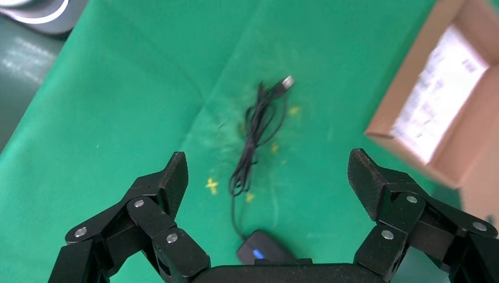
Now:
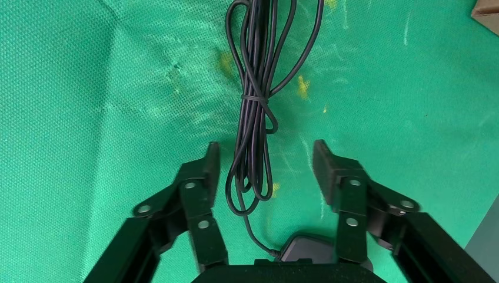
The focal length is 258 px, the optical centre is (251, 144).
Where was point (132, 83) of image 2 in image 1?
[201, 128]
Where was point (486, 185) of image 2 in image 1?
hidden
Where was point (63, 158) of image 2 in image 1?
[164, 152]
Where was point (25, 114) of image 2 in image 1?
[158, 130]
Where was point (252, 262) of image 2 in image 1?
[229, 241]
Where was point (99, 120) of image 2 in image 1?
[183, 140]
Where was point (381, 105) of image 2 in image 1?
[314, 167]
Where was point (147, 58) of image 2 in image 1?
[211, 120]
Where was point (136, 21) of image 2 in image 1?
[211, 106]
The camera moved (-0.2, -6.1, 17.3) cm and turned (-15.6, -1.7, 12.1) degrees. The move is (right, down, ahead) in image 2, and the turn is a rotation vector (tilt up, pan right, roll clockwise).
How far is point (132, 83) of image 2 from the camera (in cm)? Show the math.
Same point in image 1: (201, 128)
Lens distortion: small
Without the rotation = (201, 128) rotated by (15.6, 1.7, -12.1) degrees = (197, 66)
Parallax in x = 197 - 132 = 65 px
Pixels from centre = 197 - 251 = -54 px
Depth = (focal length * move right - pixels from centre * move ahead) / parallax = (258 * (-0.2) - (-54) * 17.3) / 65 = (-51.6 - (-934.2)) / 65 = 882.6 / 65 = 13.6 cm
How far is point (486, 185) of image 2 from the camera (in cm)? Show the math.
Same point in image 1: hidden, so can't triangulate
Estimated depth ~ 30.6 cm
